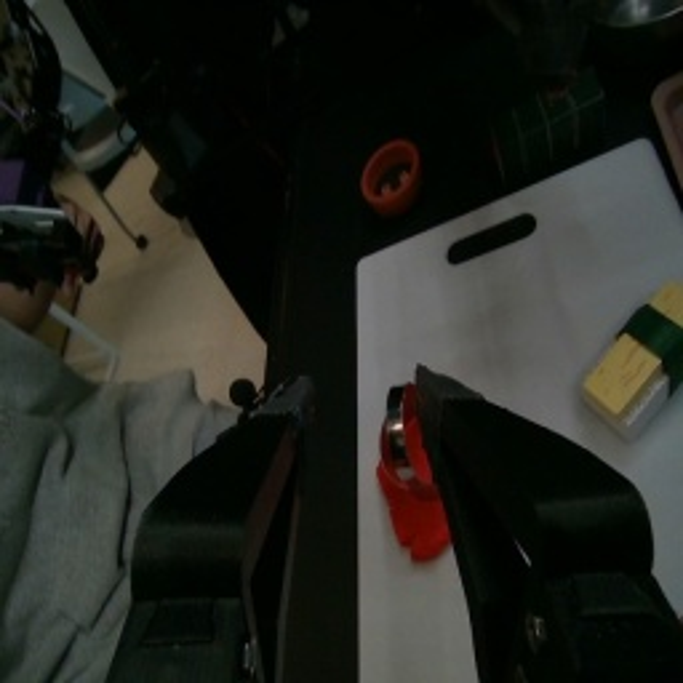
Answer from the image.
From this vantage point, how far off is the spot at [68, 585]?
0.367 metres

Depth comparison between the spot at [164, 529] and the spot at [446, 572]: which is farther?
the spot at [446, 572]

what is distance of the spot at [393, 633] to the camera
0.289 metres

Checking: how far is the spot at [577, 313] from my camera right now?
0.315 metres

